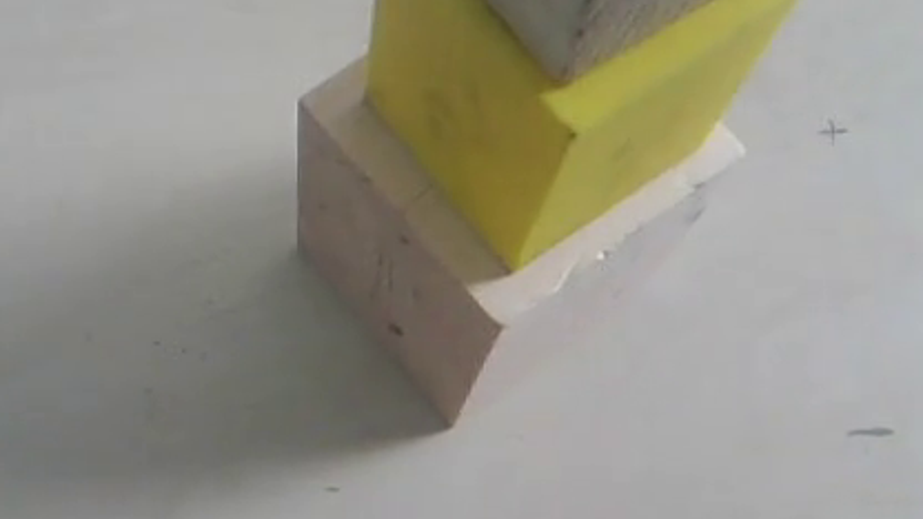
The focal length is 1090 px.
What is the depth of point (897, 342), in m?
0.342
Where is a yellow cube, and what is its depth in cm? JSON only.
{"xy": [531, 154], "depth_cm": 21.7}
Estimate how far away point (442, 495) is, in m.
0.318
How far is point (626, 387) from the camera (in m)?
0.333
